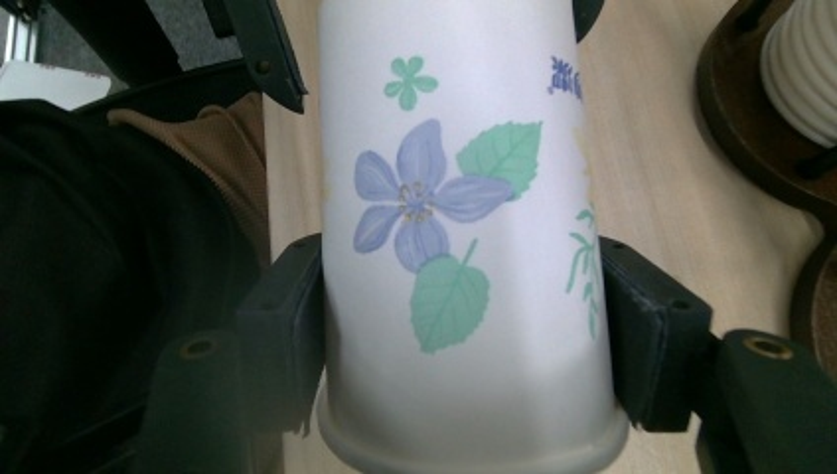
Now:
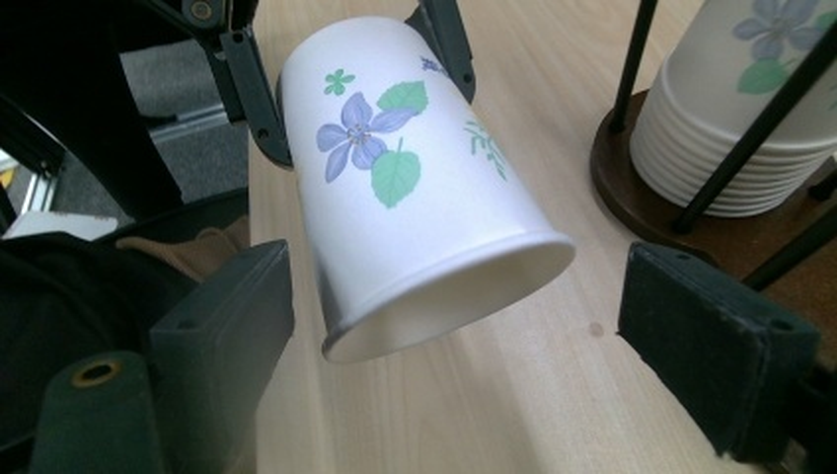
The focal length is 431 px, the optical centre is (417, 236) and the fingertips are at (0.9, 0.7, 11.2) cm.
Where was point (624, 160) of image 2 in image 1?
[750, 71]
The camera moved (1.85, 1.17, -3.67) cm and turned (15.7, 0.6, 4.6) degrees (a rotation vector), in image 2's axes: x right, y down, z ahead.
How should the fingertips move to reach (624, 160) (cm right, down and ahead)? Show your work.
Same point in image 1: (750, 71)
Lens distortion: small
Without the rotation = (750, 71) rotated by (-15.7, -0.6, -4.6) degrees = (712, 174)
Shift in x = 712 - 624 = 88 px
Pixels from centre = 712 - 417 = 295 px
Depth = (focal length * move right - pixels from centre * move ahead) / shift = (431 * 1.85 - 295 * (-3.67)) / 88 = (797.35 - (-1082.65)) / 88 = 1880 / 88 = 21.4 cm
Right of the camera = (x - centre x) * depth / focal length = (624 - 417) * 21.4 / 431 = 10.3 cm
Down from the camera = (y - centre y) * depth / focal length = (160 - 236) * 21.4 / 431 = -3.8 cm
Offset = (right, down, depth) - fingertips = (10.3, -3.8, 21.4) - (0.9, 0.7, 11.2) = (9.4, -4.5, 10.2) cm
Would the fingertips close on that exact spot? no
